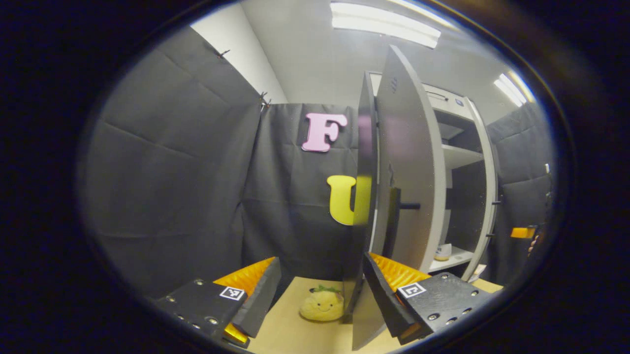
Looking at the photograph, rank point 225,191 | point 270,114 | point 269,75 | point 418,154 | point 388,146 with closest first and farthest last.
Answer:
point 418,154 < point 388,146 < point 225,191 < point 270,114 < point 269,75

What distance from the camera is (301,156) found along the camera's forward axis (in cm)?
101.2

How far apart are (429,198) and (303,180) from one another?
861mm

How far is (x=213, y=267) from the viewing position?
589 millimetres

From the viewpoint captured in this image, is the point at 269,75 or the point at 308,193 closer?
the point at 308,193

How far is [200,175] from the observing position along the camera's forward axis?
23.31 inches

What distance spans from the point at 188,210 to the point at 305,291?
33.29 inches

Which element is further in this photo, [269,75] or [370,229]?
[269,75]

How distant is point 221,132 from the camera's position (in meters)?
0.714

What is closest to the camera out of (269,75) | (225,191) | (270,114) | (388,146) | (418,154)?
(418,154)

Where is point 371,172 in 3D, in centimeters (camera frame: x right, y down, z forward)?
(15.5, -1.9, 40.9)

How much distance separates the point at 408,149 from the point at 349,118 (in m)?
0.934

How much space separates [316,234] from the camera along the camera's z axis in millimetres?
914

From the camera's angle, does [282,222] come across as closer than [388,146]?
No

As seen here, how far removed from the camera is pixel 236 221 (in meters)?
0.881

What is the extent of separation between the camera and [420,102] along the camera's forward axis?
15.3 cm

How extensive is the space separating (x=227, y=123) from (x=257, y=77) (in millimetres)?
1108

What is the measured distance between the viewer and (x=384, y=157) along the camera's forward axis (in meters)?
0.363

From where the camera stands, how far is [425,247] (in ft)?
0.427

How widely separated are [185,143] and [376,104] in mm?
758

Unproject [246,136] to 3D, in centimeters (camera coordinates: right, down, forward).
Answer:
(-46.7, -33.0, 96.8)

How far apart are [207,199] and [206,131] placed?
1.256 ft

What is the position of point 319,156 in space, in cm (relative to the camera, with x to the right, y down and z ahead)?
(2.9, -16.7, 100.3)
